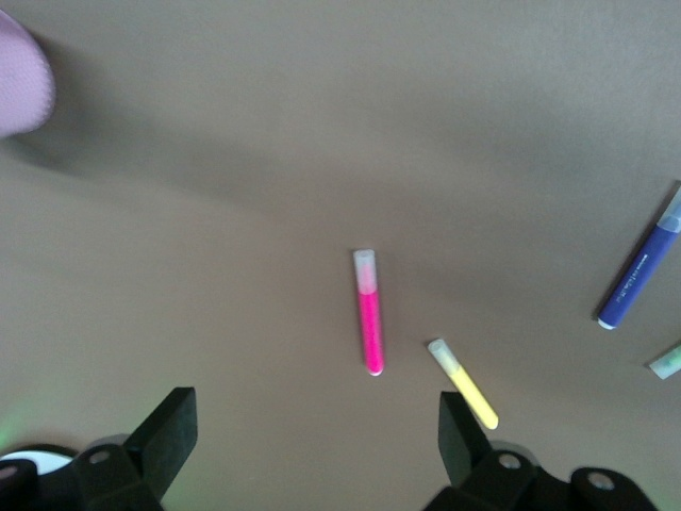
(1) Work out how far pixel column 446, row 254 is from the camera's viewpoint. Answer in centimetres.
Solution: About 33.4 centimetres.
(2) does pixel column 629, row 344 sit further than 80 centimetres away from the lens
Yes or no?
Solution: No.
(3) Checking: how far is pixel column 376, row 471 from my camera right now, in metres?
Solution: About 0.490 metres.
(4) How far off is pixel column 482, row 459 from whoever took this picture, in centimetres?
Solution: About 11.0 centimetres.
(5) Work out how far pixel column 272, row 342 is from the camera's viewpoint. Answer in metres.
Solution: About 0.390 metres.
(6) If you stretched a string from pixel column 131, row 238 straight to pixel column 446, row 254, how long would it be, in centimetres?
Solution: About 25.8 centimetres.
